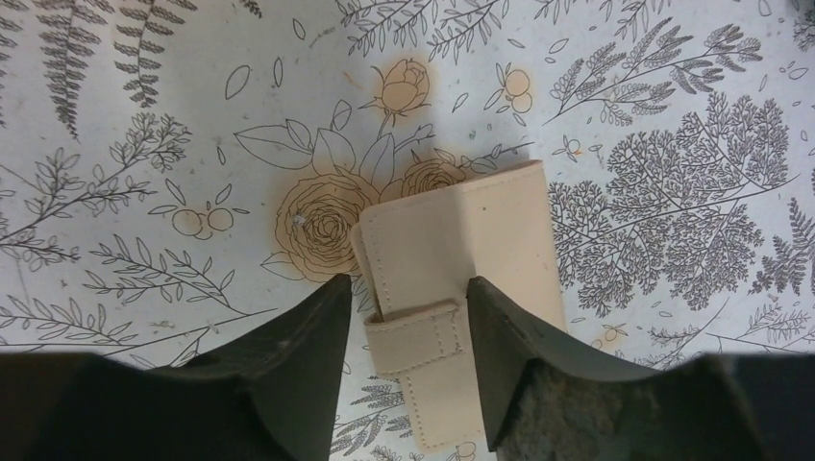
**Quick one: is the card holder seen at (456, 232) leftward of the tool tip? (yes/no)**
no

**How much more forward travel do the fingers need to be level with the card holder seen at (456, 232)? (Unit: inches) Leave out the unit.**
0.5

